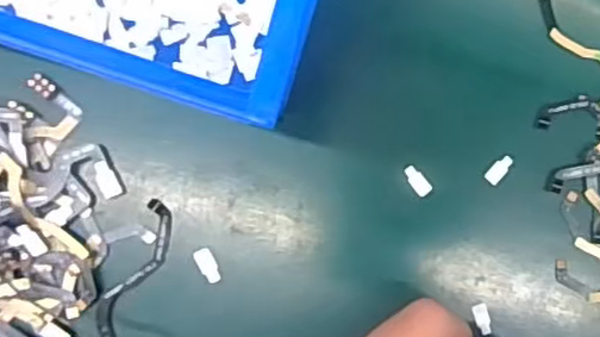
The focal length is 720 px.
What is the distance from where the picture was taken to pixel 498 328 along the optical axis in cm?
23.3

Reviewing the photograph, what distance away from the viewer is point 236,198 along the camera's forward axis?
0.24 m

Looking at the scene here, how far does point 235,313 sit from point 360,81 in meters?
0.09

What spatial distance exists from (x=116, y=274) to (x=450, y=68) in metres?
0.12

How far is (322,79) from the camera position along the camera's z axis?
238 millimetres

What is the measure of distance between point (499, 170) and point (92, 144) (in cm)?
12.8

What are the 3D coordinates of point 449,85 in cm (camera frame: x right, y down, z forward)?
(5.0, -2.7, 23.6)

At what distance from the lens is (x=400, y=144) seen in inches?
9.32

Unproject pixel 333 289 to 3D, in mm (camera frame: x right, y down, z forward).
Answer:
(12, 40, 237)

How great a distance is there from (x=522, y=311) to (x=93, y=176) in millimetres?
143

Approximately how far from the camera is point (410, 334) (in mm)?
201

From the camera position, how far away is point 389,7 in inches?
9.29

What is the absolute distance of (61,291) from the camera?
241 mm

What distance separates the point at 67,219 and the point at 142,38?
0.197ft

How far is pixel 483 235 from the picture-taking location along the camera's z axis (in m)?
0.23

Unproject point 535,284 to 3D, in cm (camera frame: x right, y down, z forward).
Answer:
(8.0, 3.9, 23.3)

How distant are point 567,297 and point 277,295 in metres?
0.10

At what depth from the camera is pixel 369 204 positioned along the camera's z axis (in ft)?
0.78
